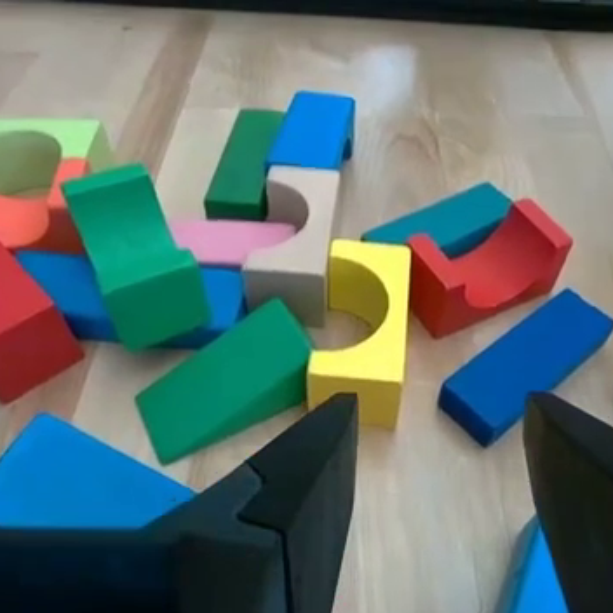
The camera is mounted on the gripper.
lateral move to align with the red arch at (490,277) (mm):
30 right
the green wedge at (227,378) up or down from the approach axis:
down
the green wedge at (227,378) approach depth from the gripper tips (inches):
3
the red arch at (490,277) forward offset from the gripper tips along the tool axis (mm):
125
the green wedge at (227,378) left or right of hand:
left
